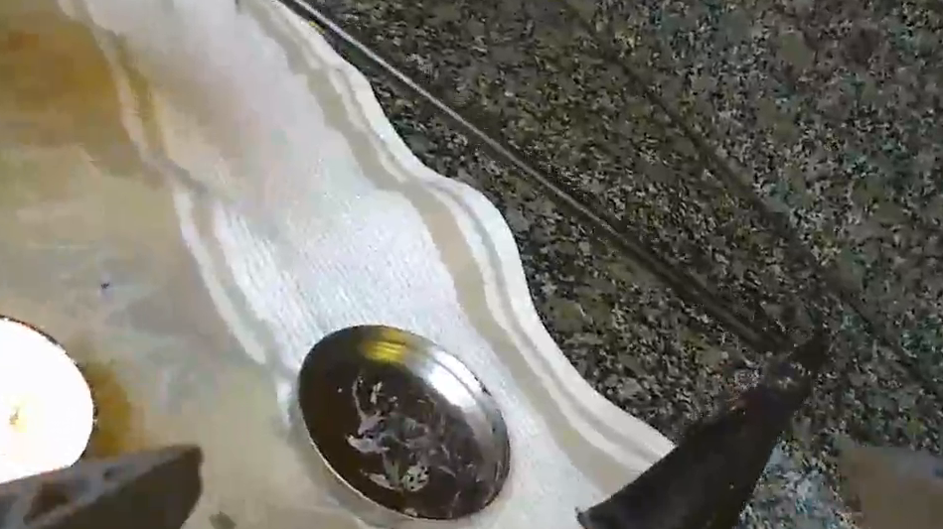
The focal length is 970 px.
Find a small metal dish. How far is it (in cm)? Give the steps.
Pixel: (401, 424)
Opposite edges: (301, 367), (505, 480)
Size in the image = √((505 − 301)² + (480 − 367)²) = 233 px
Real size ≈ 8.3 cm
Depth = focal length × real size ÷ size in the image = 970 × 8.3 ÷ 233 = 34.6 cm
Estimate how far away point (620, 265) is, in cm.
50.2
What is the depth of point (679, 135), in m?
0.654
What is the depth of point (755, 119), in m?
0.629
